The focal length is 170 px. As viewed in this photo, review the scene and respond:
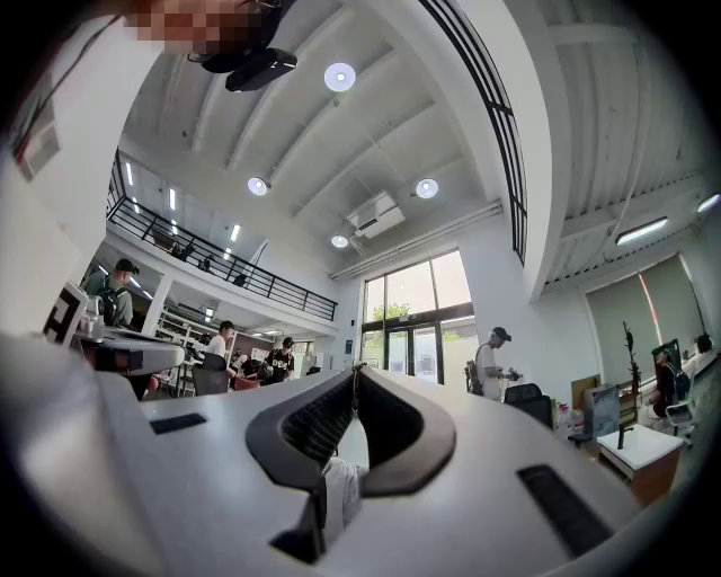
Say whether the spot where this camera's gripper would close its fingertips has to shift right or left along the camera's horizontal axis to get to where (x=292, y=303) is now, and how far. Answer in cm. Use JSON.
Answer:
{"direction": "left", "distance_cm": 243.4}

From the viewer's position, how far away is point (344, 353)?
19.081 ft

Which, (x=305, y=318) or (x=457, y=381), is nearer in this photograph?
(x=457, y=381)

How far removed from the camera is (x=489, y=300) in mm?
3490

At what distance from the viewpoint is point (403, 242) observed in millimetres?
5254

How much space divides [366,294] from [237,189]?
6.46 meters

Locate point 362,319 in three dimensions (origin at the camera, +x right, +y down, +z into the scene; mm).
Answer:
(85, 1179, 6158)

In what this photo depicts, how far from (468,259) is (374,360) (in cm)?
407.2

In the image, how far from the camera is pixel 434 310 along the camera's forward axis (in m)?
4.54

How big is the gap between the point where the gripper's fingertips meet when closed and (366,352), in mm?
5853

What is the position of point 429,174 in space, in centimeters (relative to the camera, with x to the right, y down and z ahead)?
(203.3, -329.8, 421.6)

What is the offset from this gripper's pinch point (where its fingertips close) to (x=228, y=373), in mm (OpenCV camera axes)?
(-1586, 991, 1519)

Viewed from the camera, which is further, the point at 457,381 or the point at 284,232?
the point at 284,232

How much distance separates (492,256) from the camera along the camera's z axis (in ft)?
12.17

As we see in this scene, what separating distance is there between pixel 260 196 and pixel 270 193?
2.165 ft

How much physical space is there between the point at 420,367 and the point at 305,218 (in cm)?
649.1

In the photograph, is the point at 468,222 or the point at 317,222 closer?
the point at 468,222

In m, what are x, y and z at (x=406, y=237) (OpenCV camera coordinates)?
(1.600, -1.737, 5.648)

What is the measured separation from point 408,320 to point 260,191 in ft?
18.35

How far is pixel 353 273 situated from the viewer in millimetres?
6803

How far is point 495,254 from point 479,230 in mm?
919

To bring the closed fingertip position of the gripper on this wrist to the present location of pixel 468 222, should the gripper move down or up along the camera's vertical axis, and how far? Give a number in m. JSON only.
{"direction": "up", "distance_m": 1.865}

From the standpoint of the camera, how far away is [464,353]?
367.5 centimetres

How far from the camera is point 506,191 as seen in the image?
2.71m

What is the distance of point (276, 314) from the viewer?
497.7cm
